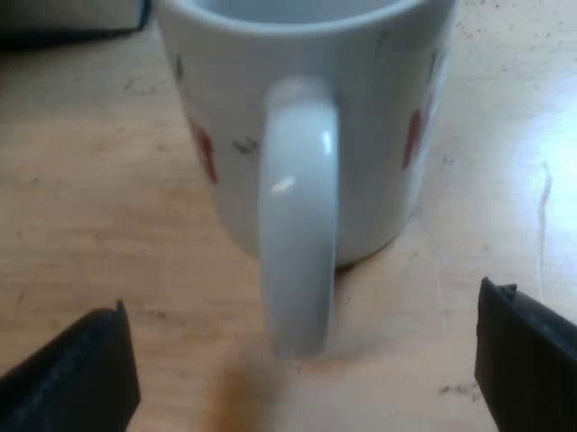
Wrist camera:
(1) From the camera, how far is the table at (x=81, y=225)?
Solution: Approx. 20.8 cm
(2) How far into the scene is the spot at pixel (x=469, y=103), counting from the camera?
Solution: Approx. 23.1 cm
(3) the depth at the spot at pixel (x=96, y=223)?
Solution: Approx. 20.8 cm
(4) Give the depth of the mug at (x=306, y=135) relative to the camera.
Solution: Approx. 11.7 cm
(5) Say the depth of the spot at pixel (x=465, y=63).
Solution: Approx. 24.5 cm
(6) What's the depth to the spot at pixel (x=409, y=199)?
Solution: Approx. 18.7 cm
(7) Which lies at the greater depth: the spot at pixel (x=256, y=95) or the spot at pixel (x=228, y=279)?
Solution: The spot at pixel (x=228, y=279)
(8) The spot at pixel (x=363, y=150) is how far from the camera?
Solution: Approx. 14.6 cm
